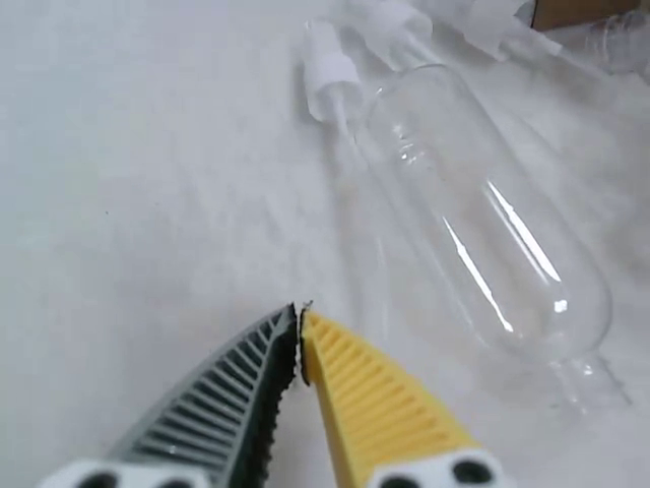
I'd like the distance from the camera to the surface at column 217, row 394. 9.7 cm
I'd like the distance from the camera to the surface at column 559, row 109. 16.6 cm
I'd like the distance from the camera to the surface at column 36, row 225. 23.1 cm
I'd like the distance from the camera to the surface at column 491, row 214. 16.0 cm
